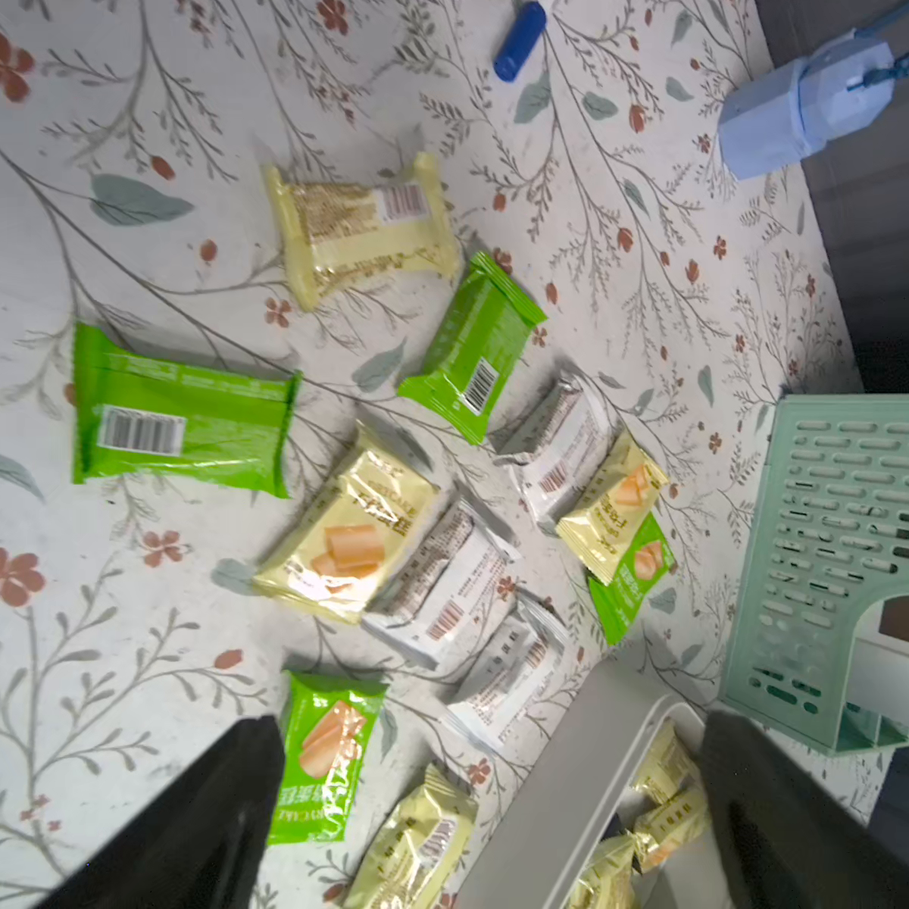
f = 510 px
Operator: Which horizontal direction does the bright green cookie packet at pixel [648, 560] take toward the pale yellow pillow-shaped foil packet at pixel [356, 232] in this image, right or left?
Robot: left
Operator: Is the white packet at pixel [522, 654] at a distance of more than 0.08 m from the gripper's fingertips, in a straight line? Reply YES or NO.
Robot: YES
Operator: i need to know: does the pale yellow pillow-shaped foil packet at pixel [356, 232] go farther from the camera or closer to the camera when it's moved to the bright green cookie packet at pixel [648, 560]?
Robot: farther
